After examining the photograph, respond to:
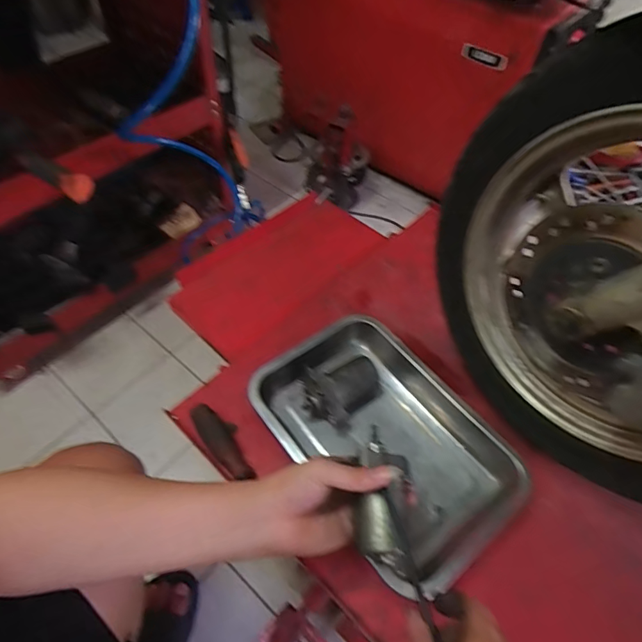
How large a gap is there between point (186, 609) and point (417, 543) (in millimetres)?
441

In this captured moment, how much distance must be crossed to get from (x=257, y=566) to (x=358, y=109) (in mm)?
1395

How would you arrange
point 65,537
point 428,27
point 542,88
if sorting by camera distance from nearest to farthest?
1. point 65,537
2. point 542,88
3. point 428,27

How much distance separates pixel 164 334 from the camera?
3.395ft

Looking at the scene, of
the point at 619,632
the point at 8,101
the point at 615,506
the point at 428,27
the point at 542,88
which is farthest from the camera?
the point at 428,27

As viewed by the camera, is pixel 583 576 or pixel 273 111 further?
pixel 273 111

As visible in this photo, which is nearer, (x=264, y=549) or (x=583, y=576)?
(x=264, y=549)

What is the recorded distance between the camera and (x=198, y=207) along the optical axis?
3.572 ft

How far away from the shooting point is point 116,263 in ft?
3.403

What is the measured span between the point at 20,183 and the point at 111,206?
0.391 m

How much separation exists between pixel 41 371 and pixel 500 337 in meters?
0.945

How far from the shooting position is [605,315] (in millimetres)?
346

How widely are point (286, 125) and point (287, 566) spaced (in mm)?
1413

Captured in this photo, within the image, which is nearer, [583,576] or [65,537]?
[65,537]

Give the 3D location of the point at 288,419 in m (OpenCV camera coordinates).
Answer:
(-0.043, 0.129, 0.570)

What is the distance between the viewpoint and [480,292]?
1.759 ft

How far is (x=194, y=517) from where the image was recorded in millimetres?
370

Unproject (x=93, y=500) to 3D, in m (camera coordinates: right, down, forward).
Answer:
(-0.187, 0.148, 0.361)

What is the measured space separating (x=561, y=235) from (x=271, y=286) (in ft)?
1.341

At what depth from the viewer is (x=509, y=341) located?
0.528 m

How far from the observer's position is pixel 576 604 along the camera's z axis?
18.78 inches

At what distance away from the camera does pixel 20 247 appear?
39.21 inches

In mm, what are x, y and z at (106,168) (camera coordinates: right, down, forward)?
(-405, -288, 825)
